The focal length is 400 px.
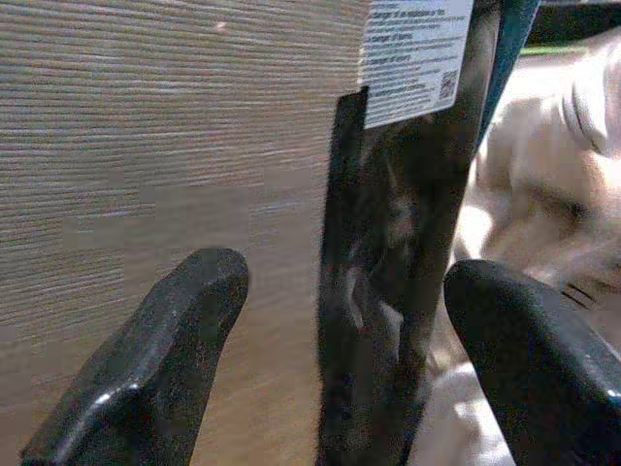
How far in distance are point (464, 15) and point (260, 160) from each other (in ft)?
0.353

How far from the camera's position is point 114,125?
9.6 cm

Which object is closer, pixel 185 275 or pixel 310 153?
pixel 185 275

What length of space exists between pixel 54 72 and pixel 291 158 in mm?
67

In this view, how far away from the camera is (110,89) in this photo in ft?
0.302

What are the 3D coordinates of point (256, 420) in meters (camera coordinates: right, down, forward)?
(-0.026, 0.084, 0.184)

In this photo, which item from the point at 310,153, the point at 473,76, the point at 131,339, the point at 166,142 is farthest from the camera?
the point at 473,76

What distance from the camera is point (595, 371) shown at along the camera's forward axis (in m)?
0.056

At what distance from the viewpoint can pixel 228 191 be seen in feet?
0.400

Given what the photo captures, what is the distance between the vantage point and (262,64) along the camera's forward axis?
0.355 ft

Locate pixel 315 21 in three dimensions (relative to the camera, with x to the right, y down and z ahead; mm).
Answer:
(1, -62, 110)

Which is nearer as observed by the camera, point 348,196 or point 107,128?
point 107,128

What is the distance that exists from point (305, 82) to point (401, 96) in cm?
5.1

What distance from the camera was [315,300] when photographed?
172 mm

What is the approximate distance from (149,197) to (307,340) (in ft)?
0.332

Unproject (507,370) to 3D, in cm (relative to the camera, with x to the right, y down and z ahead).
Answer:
(3.7, 2.4, 7.4)

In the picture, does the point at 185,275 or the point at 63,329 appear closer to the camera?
the point at 185,275

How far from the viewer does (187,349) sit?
2.63 inches

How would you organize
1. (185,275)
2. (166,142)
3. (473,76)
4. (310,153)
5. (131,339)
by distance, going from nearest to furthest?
(131,339)
(185,275)
(166,142)
(310,153)
(473,76)

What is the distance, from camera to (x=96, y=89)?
3.57 inches

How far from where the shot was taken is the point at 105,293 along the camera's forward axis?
117 mm

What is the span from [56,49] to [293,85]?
0.059 metres

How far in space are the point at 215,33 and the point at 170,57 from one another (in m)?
0.013
